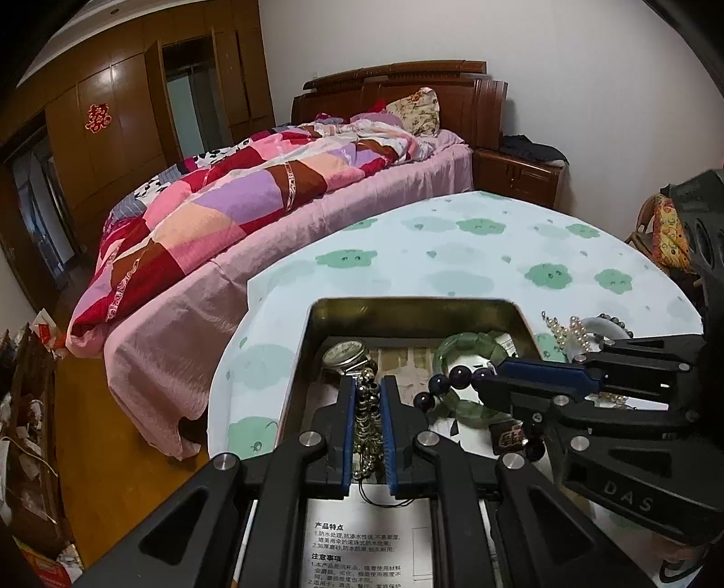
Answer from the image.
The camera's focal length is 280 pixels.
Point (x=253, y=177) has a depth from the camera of 808mm.
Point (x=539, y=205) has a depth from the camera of 1297mm.
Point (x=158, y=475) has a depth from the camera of 620mm.
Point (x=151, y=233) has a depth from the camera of 681mm.
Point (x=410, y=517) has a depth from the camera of 113mm.
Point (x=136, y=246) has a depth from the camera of 655mm.
